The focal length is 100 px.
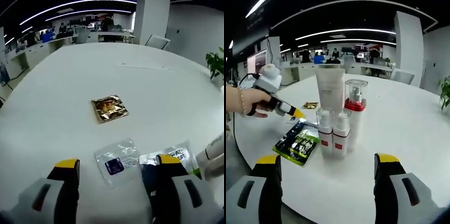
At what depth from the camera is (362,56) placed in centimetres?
402.8

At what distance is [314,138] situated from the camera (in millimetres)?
268

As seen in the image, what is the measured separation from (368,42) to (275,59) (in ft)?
14.288

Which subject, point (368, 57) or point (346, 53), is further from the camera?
point (346, 53)

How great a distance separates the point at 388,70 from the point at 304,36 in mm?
4412

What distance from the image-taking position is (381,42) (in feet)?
12.496

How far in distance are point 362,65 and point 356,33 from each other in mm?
3224

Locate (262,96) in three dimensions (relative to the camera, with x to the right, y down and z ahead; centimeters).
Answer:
(-18.4, -4.0, 19.2)

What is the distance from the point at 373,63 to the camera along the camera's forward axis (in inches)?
124.06

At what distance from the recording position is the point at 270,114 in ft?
1.256

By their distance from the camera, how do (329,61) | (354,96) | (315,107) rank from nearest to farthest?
(354,96), (315,107), (329,61)

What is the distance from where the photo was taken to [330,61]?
250.7 cm

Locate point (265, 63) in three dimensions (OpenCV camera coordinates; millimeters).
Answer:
(-533, -370, 536)

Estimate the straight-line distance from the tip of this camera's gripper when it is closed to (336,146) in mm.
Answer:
66

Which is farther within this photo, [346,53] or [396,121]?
[346,53]

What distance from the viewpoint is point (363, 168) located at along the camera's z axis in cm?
19.3

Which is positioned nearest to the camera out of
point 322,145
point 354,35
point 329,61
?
point 322,145

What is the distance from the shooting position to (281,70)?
291.1 cm

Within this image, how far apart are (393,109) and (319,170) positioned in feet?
1.324

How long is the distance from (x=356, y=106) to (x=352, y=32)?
550.4 centimetres

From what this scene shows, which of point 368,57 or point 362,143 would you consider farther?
point 368,57

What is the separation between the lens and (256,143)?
0.756ft

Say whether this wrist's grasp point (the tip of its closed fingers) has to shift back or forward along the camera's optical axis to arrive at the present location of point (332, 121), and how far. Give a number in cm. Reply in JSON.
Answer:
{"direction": "forward", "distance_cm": 4.8}

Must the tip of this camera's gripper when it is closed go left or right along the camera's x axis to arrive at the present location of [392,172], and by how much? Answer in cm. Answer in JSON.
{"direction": "right", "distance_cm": 5.3}

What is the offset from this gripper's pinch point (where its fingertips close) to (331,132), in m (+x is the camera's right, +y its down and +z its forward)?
(-0.009, -0.017, 0.054)

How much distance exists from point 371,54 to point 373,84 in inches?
145.26

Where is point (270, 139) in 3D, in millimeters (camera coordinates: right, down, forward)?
(-216, 89, 255)
